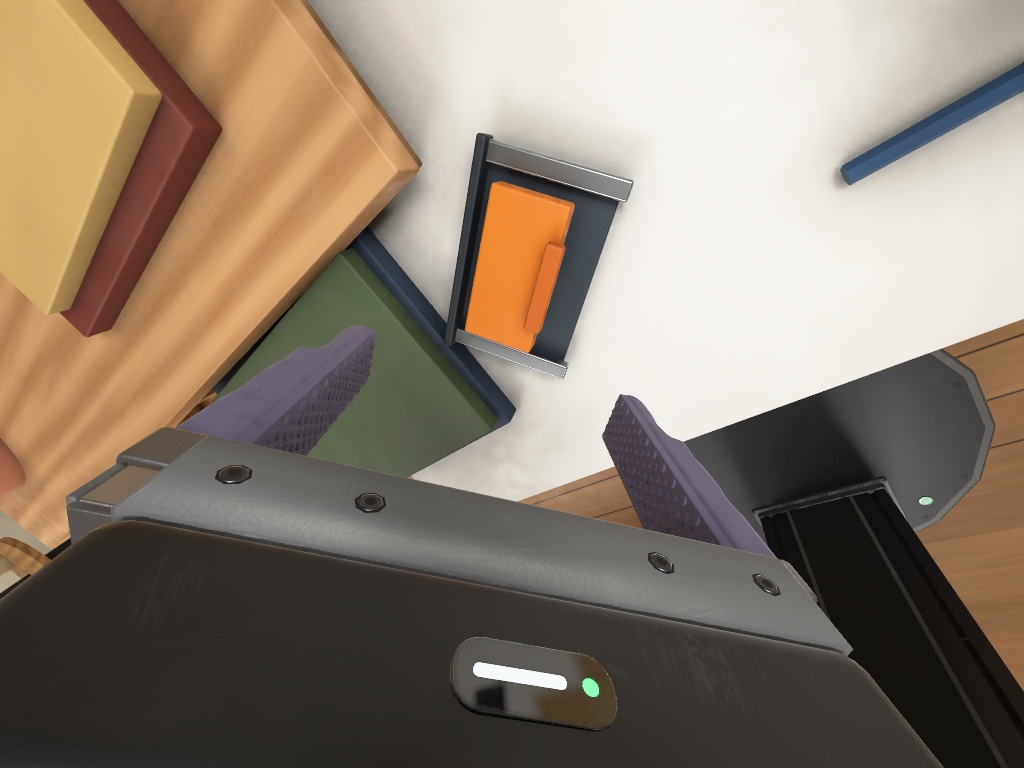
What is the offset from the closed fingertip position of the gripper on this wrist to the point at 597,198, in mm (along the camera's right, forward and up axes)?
(62, 77, 119)

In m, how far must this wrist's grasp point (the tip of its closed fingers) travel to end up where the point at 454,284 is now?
0.142

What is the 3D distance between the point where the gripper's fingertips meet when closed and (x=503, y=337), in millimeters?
120

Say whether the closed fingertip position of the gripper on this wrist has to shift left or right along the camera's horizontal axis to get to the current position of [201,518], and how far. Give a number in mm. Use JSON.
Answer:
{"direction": "left", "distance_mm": 34}

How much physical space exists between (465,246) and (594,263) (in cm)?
9.0

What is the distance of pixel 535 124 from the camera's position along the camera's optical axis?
26.1 centimetres

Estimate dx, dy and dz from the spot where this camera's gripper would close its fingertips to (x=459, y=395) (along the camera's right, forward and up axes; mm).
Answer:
(-35, 147, -8)

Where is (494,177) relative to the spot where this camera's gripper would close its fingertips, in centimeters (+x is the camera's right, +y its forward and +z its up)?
(-0.4, 8.8, 13.9)

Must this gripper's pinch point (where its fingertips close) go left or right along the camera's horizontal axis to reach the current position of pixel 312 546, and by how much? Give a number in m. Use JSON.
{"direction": "left", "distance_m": 0.019}

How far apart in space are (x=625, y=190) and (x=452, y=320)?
0.150 meters

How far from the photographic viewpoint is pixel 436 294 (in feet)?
1.114

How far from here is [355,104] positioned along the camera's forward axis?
0.235m

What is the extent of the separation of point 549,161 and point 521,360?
139mm

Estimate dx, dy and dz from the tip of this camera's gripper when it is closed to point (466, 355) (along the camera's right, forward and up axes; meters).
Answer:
(-0.031, 0.163, 0.025)

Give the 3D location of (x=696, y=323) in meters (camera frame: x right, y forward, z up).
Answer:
(0.131, 0.291, 0.043)

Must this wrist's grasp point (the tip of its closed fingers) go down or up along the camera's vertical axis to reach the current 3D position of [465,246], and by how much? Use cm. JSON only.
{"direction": "up", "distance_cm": 9.7}

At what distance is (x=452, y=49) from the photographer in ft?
0.834

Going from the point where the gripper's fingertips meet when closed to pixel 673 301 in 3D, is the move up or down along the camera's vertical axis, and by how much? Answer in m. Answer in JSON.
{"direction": "up", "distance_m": 0.059}

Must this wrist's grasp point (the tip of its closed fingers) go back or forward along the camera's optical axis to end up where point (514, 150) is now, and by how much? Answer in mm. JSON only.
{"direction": "forward", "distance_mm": 69}

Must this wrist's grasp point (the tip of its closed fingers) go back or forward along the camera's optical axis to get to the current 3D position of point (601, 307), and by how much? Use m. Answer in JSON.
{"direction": "forward", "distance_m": 0.120}
